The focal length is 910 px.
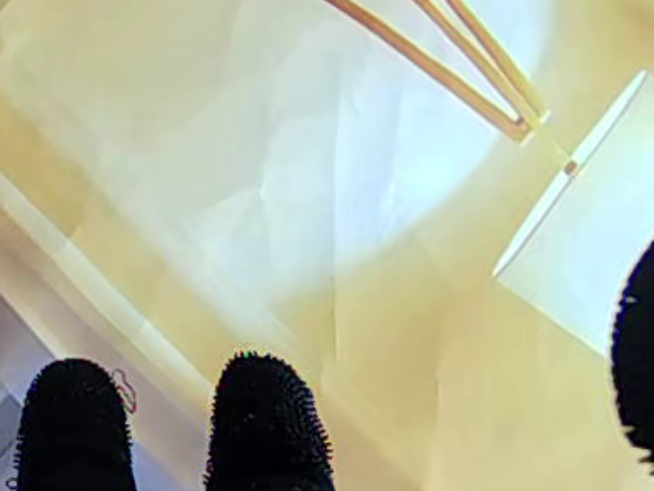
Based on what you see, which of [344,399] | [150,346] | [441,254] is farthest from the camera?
[441,254]

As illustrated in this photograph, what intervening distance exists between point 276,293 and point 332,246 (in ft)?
0.179

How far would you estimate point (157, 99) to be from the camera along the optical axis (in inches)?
23.48

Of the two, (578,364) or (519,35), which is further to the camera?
(519,35)

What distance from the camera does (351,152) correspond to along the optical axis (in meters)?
0.657

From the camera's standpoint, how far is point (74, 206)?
55.0 cm

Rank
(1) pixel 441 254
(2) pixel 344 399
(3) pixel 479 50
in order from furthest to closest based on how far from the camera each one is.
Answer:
(3) pixel 479 50, (1) pixel 441 254, (2) pixel 344 399

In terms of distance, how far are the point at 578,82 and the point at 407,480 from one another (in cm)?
34.0

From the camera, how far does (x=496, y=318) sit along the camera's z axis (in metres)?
0.680

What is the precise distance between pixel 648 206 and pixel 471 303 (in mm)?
180

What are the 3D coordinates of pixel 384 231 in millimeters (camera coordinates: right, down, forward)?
(34, -9, 654)

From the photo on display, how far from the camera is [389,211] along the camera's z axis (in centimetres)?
66.1

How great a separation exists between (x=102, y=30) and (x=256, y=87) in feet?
0.364

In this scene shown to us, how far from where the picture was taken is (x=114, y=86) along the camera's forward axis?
58.4 cm

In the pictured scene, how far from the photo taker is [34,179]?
1.776 feet

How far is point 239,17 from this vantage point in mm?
643

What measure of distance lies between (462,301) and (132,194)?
0.240 m

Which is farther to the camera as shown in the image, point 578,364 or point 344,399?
point 578,364

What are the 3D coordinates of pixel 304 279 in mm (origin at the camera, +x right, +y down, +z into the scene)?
(-17, 22, 615)

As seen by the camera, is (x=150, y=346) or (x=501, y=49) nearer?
(x=150, y=346)

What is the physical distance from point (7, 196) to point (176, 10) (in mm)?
180

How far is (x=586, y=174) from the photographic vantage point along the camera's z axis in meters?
0.753

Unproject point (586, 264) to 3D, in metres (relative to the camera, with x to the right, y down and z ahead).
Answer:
(0.174, 0.015, 0.731)
